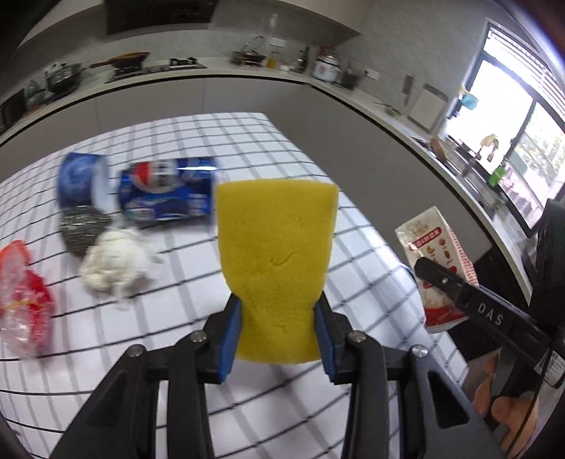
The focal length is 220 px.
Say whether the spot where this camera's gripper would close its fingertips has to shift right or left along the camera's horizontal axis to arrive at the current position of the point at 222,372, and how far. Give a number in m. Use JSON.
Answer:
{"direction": "left", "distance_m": 0.019}

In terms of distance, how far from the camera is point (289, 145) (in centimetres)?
39.2

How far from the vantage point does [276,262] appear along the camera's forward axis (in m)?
0.100

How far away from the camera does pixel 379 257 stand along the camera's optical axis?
26.3 centimetres

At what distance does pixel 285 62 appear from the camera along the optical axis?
151.0cm

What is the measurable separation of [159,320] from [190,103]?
1538mm

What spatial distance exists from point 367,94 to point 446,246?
2111 millimetres

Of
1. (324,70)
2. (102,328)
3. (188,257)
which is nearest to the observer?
(102,328)

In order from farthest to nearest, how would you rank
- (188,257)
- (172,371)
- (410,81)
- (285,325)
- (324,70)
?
(324,70) → (410,81) → (188,257) → (285,325) → (172,371)

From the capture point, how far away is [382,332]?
19.6 centimetres

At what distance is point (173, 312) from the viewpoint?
0.164 meters

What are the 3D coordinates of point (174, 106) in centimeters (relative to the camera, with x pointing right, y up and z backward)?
(-69.3, 92.0, -114.1)

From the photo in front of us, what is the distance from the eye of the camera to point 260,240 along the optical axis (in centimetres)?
10.0

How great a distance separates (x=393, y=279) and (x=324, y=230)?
203 millimetres

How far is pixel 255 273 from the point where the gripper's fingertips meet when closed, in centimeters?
3.6

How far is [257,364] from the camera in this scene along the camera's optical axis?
0.155 metres

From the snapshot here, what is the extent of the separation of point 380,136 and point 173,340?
4.746 ft

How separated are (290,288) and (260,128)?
40.9 cm

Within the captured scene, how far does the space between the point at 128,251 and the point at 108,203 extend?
128 mm

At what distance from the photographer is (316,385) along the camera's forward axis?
0.499 ft

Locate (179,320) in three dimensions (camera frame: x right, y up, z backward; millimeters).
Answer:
(-82, -68, -162)

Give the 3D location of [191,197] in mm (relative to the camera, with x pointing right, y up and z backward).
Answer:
(-79, 40, -189)

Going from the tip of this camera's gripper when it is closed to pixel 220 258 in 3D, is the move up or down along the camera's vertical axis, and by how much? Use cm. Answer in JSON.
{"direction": "up", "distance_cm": 2.5}

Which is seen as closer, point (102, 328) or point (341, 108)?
point (102, 328)

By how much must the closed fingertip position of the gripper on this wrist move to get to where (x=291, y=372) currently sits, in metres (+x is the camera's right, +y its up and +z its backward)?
(0.013, -0.075, -0.026)

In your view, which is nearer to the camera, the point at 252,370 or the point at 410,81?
the point at 252,370

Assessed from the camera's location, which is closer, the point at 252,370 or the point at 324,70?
the point at 252,370
